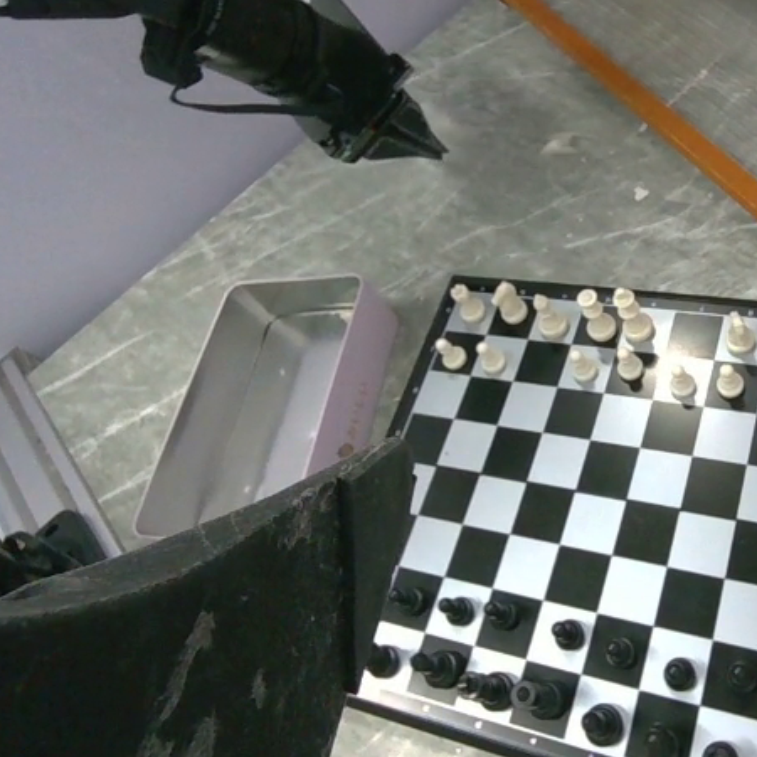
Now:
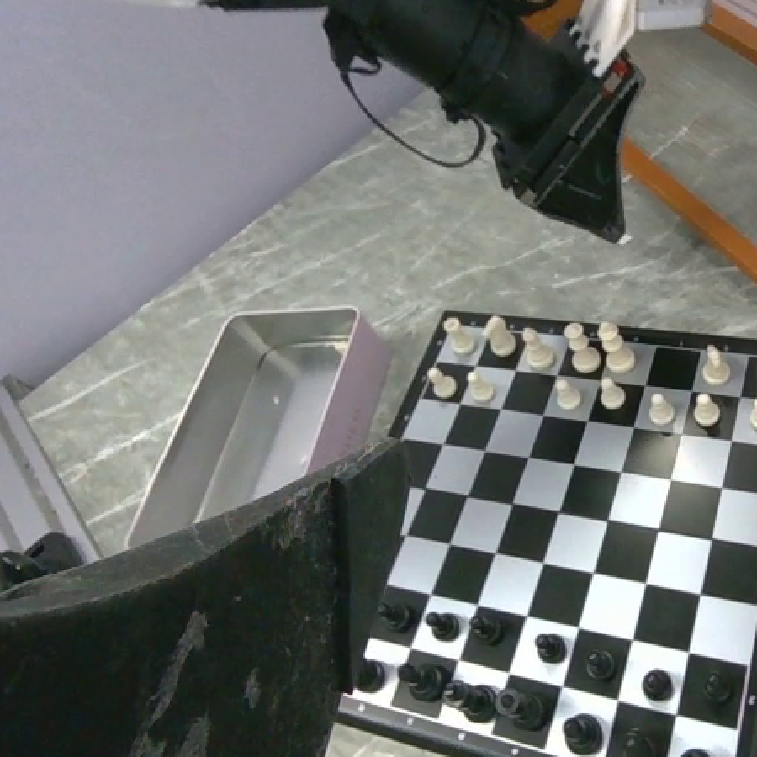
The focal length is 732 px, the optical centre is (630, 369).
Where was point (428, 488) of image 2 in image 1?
[439, 465]
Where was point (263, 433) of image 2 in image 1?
[270, 406]
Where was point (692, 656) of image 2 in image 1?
[716, 644]
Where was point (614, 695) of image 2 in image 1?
[635, 684]
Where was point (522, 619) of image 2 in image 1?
[538, 604]
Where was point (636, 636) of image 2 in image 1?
[657, 622]
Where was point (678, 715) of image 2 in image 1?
[702, 706]
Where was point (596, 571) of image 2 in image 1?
[614, 553]
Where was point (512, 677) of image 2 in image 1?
[529, 663]
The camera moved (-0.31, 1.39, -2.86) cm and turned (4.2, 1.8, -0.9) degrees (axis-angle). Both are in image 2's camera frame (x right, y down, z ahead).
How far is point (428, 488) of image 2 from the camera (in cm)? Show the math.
Match in image 1: (439, 465)
Lens distortion: small
Corrected for the turn = (439, 465) rotated by (-4.2, -1.8, 0.9) degrees = (410, 518)
Disparity in y = 518 − 488 = 30 px
Pixels from centre = 518 − 369 = 149 px
Depth = (focal length × move down − pixels from centre × move ahead) ÷ disparity = (732 × 1.39 − 149 × (-2.86)) ÷ 30 = (1017.48 − (-426.14)) ÷ 30 = 1443.62 ÷ 30 = 48.1 cm
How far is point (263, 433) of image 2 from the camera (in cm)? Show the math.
Match in image 1: (270, 406)
Lens distortion: small
Corrected for the turn = (270, 406) rotated by (-4.2, -1.8, 0.9) degrees = (238, 455)
Disparity in x = 238 − 263 = -25 px
Pixels from centre = 238 − 630 = -392 px
Depth = (focal length × move right − pixels from centre × move ahead) ÷ disparity = (732 × (-0.31) − (-392) × (-2.86)) ÷ (-25) = (-226.92 − 1121.12) ÷ (-25) = -1348.04 ÷ (-25) = 53.9 cm
